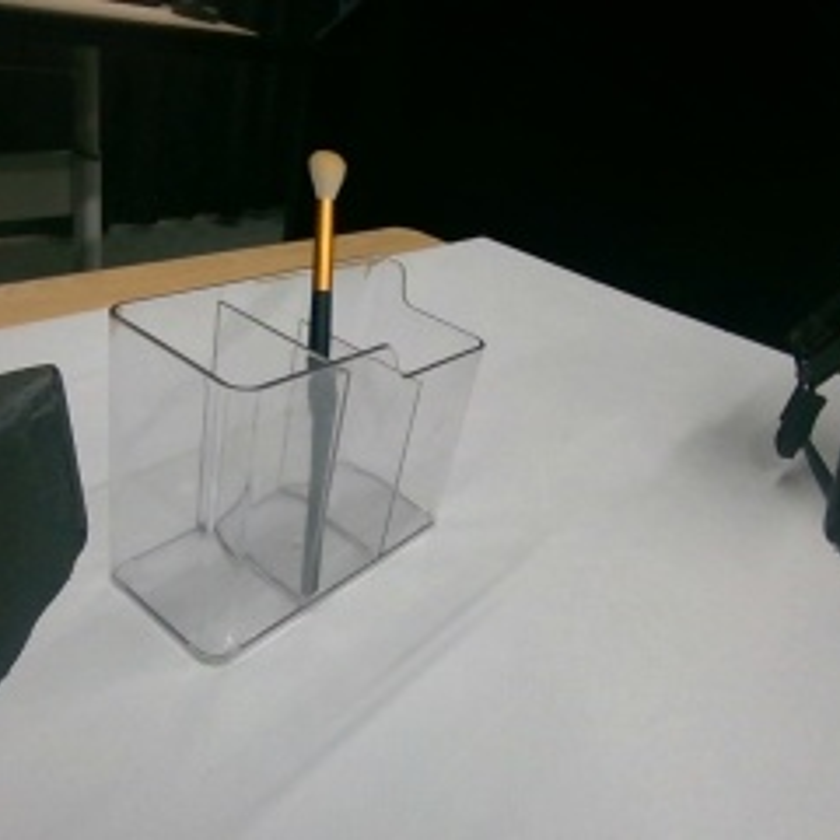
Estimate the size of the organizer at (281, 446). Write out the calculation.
Physical size ≈ 12.2 cm
Edge pixels: (292, 273), (301, 609)
Size in the image = √((301 − 292)² + (609 − 273)²) = 336 px
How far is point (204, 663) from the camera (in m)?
0.244
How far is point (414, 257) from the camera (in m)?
0.681
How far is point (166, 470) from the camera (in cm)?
22.5
